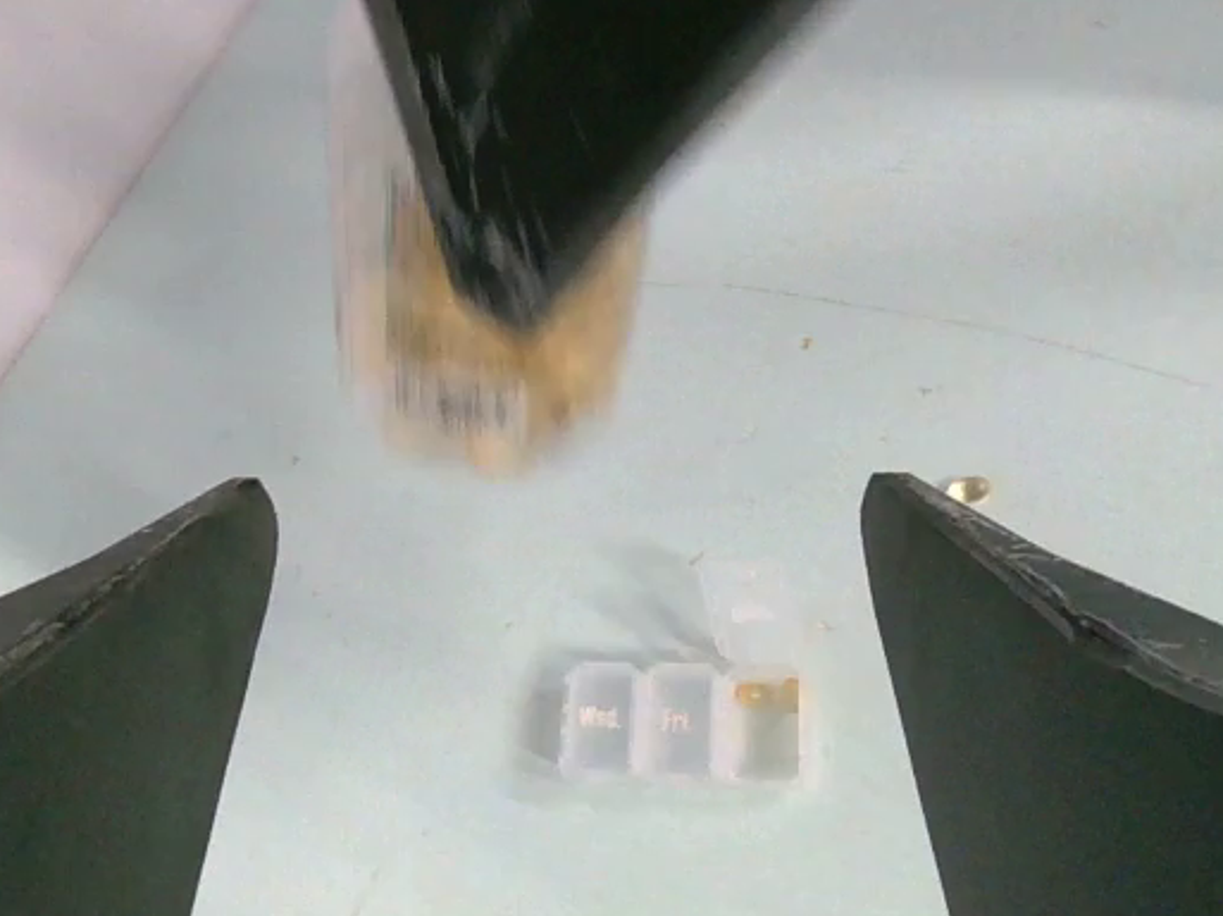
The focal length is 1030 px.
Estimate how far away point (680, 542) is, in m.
0.403
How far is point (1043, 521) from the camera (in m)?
0.354
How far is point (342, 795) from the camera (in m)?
0.409
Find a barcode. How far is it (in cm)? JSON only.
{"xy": [475, 406], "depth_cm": 16.7}
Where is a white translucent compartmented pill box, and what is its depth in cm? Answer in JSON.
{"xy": [663, 721], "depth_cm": 37.4}
